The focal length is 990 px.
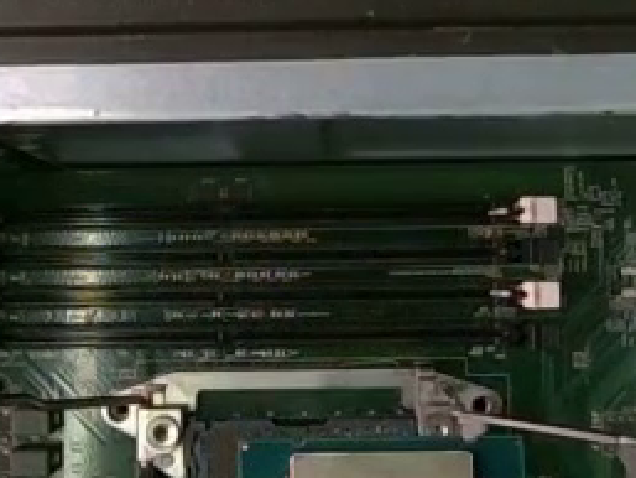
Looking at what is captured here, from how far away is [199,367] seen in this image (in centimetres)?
25.7

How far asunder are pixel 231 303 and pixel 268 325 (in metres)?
0.011

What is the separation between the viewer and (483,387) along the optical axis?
0.835 feet

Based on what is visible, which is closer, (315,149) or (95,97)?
(95,97)

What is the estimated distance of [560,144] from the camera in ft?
0.786

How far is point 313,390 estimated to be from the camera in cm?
25.6

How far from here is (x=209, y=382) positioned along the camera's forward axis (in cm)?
25.6

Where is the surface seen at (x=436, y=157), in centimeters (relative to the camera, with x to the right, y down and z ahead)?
(3.1, -2.1, 25.5)

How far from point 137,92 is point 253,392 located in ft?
0.518

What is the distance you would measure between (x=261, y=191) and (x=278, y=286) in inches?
0.98

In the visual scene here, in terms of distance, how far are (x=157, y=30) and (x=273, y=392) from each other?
0.527ft

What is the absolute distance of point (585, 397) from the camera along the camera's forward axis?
255 mm

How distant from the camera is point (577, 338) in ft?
0.838

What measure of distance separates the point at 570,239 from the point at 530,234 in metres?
0.016

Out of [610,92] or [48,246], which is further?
[48,246]

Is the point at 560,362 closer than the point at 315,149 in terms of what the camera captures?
No

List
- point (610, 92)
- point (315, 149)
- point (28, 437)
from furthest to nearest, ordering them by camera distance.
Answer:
point (28, 437)
point (315, 149)
point (610, 92)

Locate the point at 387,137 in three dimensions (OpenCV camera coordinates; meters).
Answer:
(0.016, -0.023, 0.223)

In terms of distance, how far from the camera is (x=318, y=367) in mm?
256

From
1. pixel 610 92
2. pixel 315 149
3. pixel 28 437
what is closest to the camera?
pixel 610 92

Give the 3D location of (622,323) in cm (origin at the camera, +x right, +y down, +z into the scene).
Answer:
(7.9, 2.1, 25.5)

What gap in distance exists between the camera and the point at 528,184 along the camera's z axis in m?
0.255

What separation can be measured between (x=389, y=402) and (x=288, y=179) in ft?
0.207
